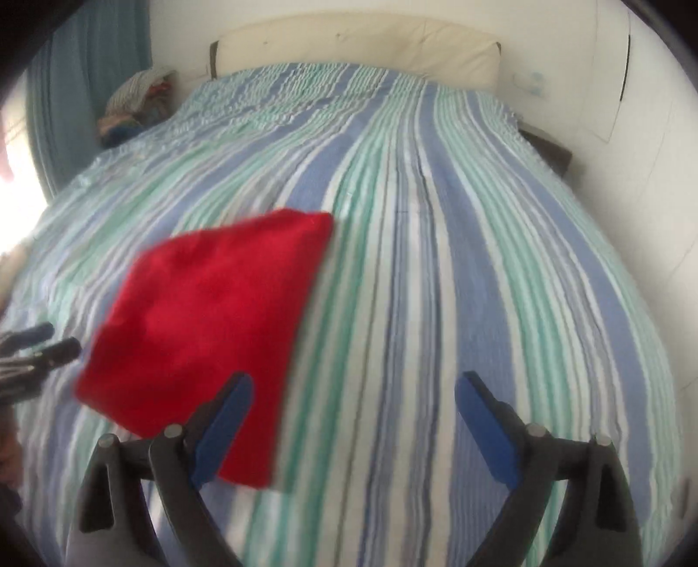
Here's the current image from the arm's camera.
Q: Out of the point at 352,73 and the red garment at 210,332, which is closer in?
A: the red garment at 210,332
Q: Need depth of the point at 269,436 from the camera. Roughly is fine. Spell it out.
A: fifteen centimetres
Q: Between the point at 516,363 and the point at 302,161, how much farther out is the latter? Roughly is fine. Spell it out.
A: twenty-one centimetres
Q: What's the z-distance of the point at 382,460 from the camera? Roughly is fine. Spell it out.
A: fifteen centimetres
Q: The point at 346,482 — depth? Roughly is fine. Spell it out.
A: fourteen centimetres
